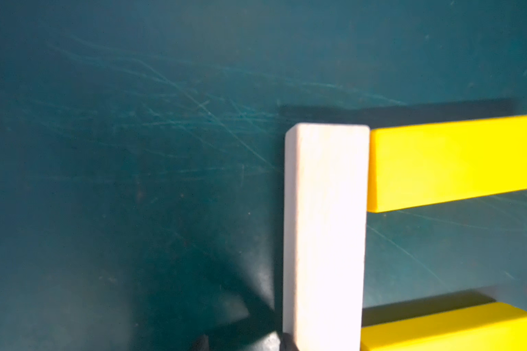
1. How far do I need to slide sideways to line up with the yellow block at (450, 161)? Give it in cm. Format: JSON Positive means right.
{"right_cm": 7.9}
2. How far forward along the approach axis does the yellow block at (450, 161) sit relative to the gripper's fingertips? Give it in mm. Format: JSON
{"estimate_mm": 23}
